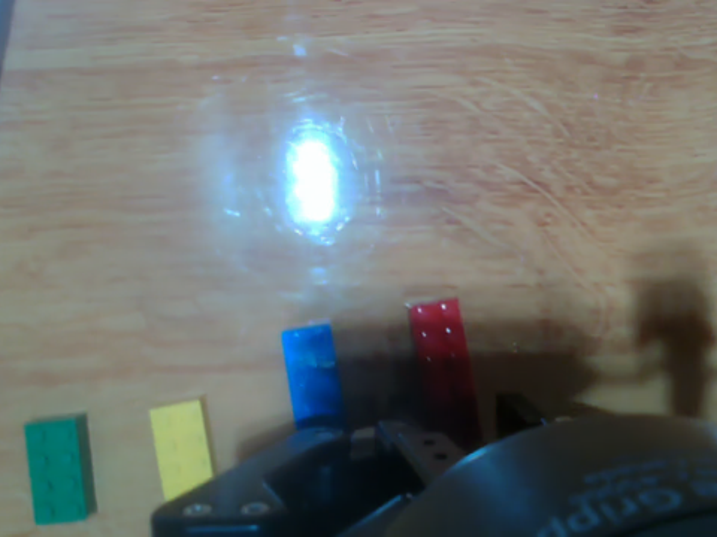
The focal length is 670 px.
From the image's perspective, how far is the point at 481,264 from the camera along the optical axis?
0.744ft

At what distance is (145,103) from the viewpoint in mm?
221

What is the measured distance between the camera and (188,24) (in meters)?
0.221

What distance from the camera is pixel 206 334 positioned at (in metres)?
0.223

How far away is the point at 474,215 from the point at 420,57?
55mm

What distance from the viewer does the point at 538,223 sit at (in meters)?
0.227

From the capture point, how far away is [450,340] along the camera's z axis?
0.221 meters

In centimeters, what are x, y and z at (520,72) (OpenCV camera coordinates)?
(5.4, -6.5, 22.7)

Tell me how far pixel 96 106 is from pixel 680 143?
19.4 centimetres

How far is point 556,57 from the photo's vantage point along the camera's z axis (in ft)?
0.745

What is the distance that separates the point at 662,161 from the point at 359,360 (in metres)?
0.121

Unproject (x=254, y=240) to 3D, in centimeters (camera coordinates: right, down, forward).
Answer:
(-3.4, -0.9, 22.3)

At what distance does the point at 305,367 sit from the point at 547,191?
9.9 centimetres

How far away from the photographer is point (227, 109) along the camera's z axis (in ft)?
0.730

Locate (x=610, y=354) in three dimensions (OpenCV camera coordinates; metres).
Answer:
(0.085, 0.029, 0.229)

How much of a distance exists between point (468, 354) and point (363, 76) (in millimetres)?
99

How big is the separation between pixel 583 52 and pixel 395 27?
0.063 m

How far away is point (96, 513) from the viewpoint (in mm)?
222
